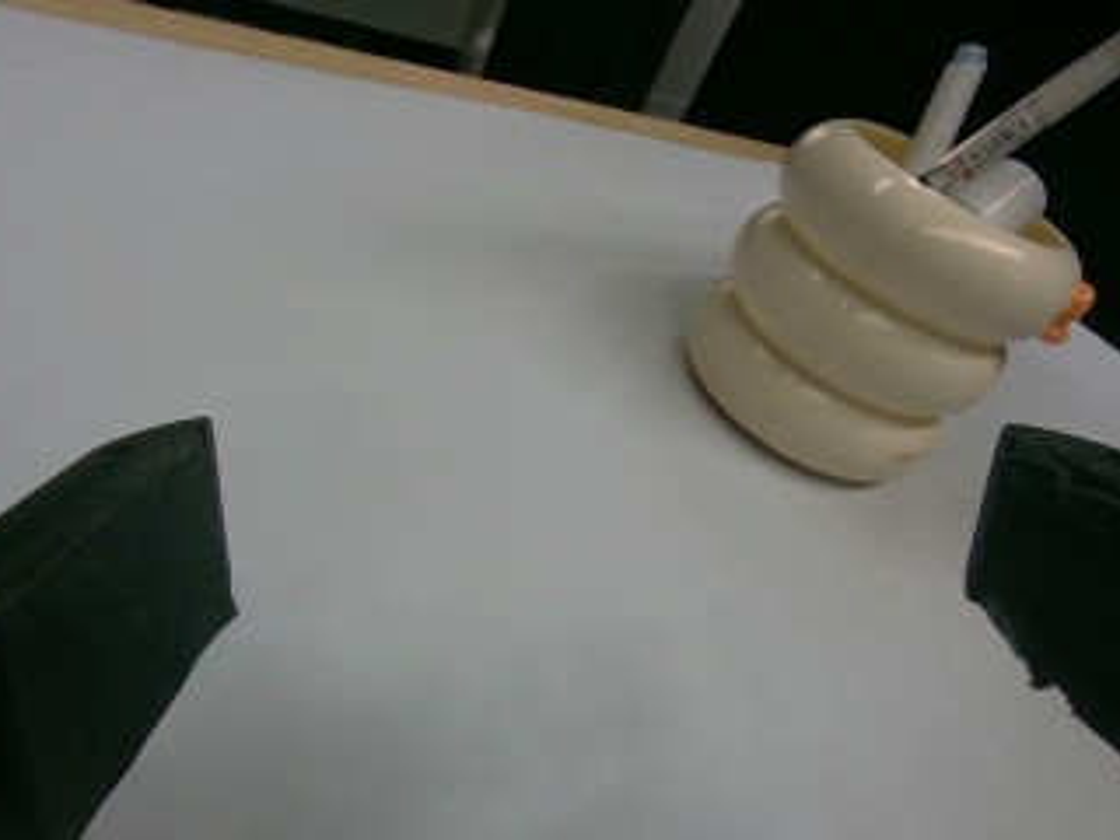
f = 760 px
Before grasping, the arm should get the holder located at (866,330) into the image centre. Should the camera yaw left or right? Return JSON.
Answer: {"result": "right"}
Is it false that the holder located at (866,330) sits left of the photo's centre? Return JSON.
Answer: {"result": "yes"}
